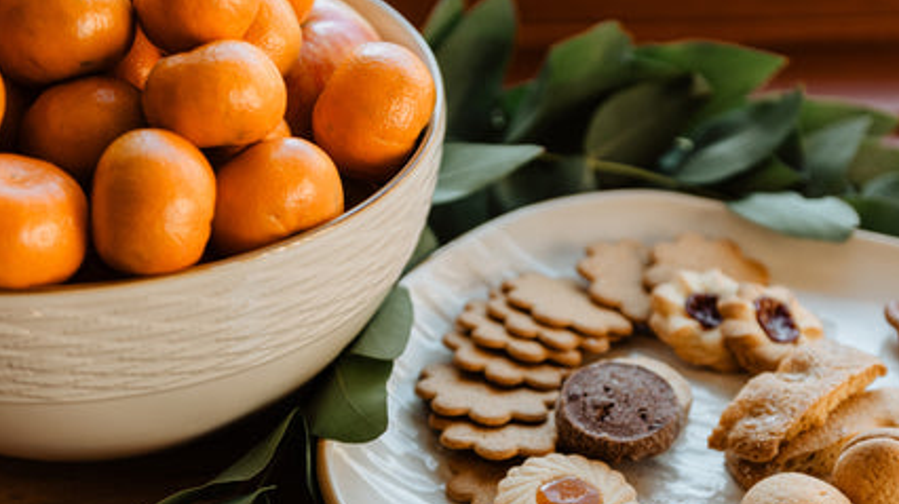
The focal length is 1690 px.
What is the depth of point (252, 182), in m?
0.523
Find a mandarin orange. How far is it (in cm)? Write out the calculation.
Pixel: (152, 203)
Edge pixels: (144, 275), (159, 129)
Apparent size = √((159 - 144)² + (275 - 129)²) = 147 px
Physical size ≈ 4.4 cm
Depth = focal length · physical size / apparent size = 1690 · 4.4 / 147 = 50.6 cm
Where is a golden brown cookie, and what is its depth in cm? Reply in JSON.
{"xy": [843, 431], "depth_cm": 59.0}
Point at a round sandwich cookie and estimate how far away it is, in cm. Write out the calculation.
Pixel: (621, 410)
Edge pixels: (556, 420), (686, 399)
Apparent size = √((686 - 556)² + (420 - 399)²) = 132 px
Physical size ≈ 4.7 cm
Depth = focal length · physical size / apparent size = 1690 · 4.7 / 132 = 60.2 cm
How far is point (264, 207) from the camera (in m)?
0.522
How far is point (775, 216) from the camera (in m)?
0.703
